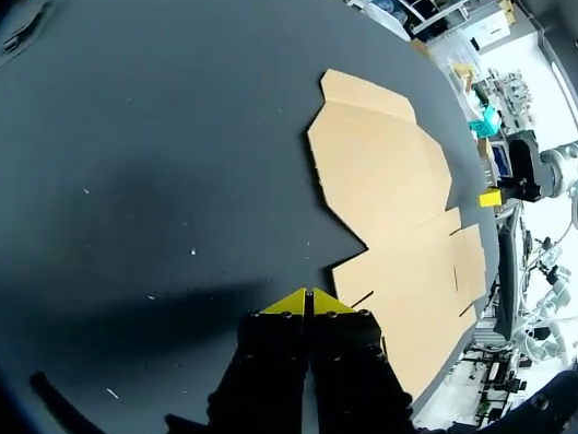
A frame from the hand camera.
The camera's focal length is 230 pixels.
- Which is further off, the spot at (214,380) or the spot at (424,235)?
= spot at (424,235)
- Need depth of the cardboard near (397,201) from the camera. (in centimeters) No need to be exact. Just the number.
= 22
- Farther one, the spot at (305,40) or the spot at (227,261)?
= spot at (305,40)
- Which is further off, the spot at (424,198) or the spot at (361,124)?
= spot at (424,198)
- Find the real distance, not the image one, between the cardboard near (397,201) and the spot at (214,380). (in centimeters) No need to be exact. Just the number.
= 22
- Tell me the distance from the camera to the spot at (202,147). (in centimeters) No need to be exact. Just the number.
= 13
- Distance between the spot at (202,147) and the spot at (305,40) please
(in centimeters) No need to be exact. Just the number.
= 18
